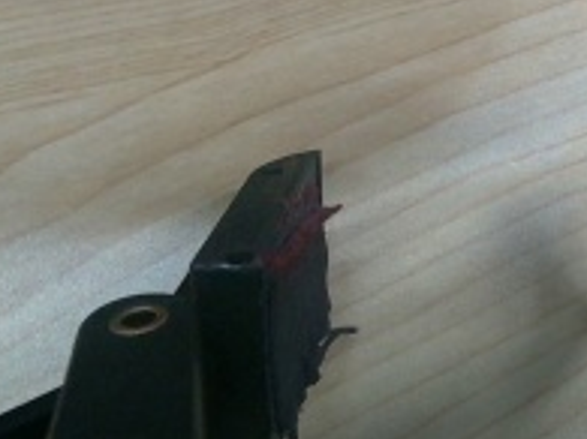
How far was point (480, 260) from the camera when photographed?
110 millimetres

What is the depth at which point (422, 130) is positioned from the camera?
12.0 cm

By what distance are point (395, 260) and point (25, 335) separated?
0.059 metres

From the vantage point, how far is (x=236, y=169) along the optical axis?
0.390ft

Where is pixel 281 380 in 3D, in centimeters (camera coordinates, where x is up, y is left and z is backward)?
(-1.8, 0.1, -7.5)

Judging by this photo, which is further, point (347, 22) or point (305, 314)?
point (347, 22)

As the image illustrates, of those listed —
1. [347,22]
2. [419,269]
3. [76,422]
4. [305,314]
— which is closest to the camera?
[76,422]

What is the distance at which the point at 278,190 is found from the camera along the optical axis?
0.282 feet

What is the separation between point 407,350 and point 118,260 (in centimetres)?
4.9

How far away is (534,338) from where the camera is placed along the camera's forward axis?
0.340 ft

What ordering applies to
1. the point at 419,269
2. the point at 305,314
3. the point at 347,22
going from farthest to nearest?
1. the point at 347,22
2. the point at 419,269
3. the point at 305,314

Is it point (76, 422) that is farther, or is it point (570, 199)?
point (570, 199)

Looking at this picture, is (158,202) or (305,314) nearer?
(305,314)

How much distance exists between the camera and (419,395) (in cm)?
10.1

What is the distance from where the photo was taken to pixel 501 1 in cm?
13.2

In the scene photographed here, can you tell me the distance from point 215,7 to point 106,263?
56 mm

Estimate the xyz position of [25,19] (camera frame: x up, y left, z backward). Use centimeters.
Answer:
(3.9, 5.1, -13.4)

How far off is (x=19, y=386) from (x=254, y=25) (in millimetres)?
75

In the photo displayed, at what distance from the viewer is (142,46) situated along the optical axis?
0.130 m

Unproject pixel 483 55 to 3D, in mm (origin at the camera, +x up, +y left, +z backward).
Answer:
(33, -38, -127)

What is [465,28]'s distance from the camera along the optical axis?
12.9cm

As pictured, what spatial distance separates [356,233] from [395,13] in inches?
1.95

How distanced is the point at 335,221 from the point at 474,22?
53mm
